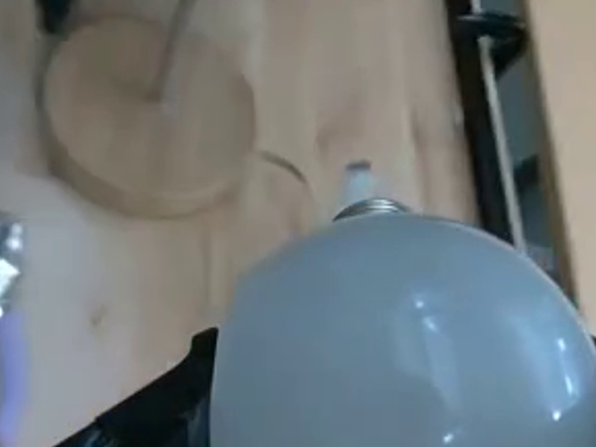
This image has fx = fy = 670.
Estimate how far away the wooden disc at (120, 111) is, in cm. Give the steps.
Real size ≈ 13.5 cm
Opposite edges: (43, 89), (253, 149)
Apparent size = √((253 - 43)² + (149 - 89)²) = 218 px
Depth = focal length × real size / apparent size = 670 × 13.5 / 218 = 41.5 cm
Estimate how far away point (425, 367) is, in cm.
8.1
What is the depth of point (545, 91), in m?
0.695
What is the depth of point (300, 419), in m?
0.080
